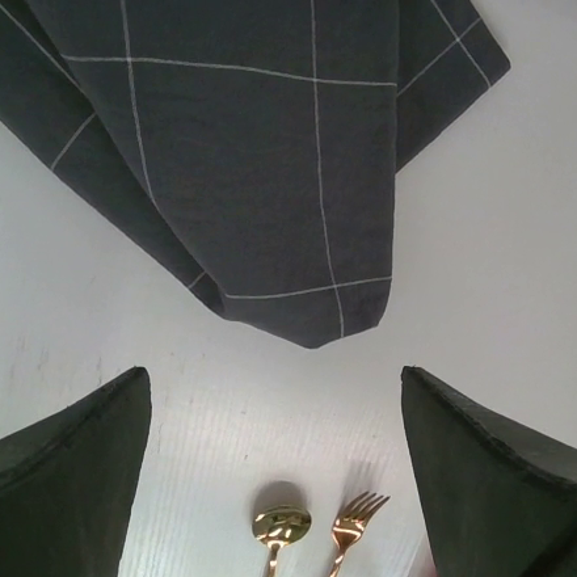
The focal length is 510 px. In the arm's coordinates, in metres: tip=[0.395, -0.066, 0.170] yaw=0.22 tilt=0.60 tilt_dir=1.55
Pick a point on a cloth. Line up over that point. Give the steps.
Cloth: pixel (239, 131)
Spot straight below the gripper: (244, 299)
Error right in the image: about 0.000 m
Error up in the image: about 0.074 m
Image right, in the arm's axes = (cos(yaw), sin(yaw)) = (cos(0.22), sin(0.22)) = (0.976, 0.218)
Image up, in the arm's axes = (-sin(yaw), cos(yaw)) = (-0.218, 0.976)
Move = error right * image right + error up * image up = 0.000 * (0.976, 0.218) + 0.074 * (-0.218, 0.976) = (-0.016, 0.072) m
Target = tip + move = (0.395, -0.066) + (-0.016, 0.072) = (0.379, 0.006) m
Distance to move = sqrt((-0.016)^2 + 0.072^2) = 0.074 m
Lined up before the move (within 0.02 m)? 0.074 >= 0.02, so no
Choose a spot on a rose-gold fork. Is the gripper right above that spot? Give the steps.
Rose-gold fork: pixel (352, 521)
Spot straight below the gripper: (244, 299)
Error right in the image: about 0.077 m
Error up in the image: about -0.184 m
Image right, in the arm's axes = (cos(yaw), sin(yaw)) = (cos(0.22), sin(0.22)) = (0.976, 0.218)
Image up, in the arm's axes = (-sin(yaw), cos(yaw)) = (-0.218, 0.976)
Move = error right * image right + error up * image up = 0.077 * (0.976, 0.218) + (-0.184) * (-0.218, 0.976) = (0.115, -0.163) m
Target = tip + move = (0.395, -0.066) + (0.115, -0.163) = (0.510, -0.229) m
Distance to move = sqrt(0.115^2 + (-0.163)^2) = 0.199 m
Lined up (within 0.02 m)? 0.199 >= 0.02, so no
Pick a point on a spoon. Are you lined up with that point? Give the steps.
Spoon: pixel (282, 525)
Spot straight below the gripper: (244, 299)
Error right in the image: about 0.026 m
Error up in the image: about -0.174 m
Image right, in the arm's axes = (cos(yaw), sin(yaw)) = (cos(0.22), sin(0.22)) = (0.976, 0.218)
Image up, in the arm's axes = (-sin(yaw), cos(yaw)) = (-0.218, 0.976)
Move = error right * image right + error up * image up = 0.026 * (0.976, 0.218) + (-0.174) * (-0.218, 0.976) = (0.063, -0.164) m
Target = tip + move = (0.395, -0.066) + (0.063, -0.164) = (0.458, -0.230) m
Distance to move = sqrt(0.063^2 + (-0.164)^2) = 0.176 m
Lined up (within 0.02 m)? 0.176 >= 0.02, so no
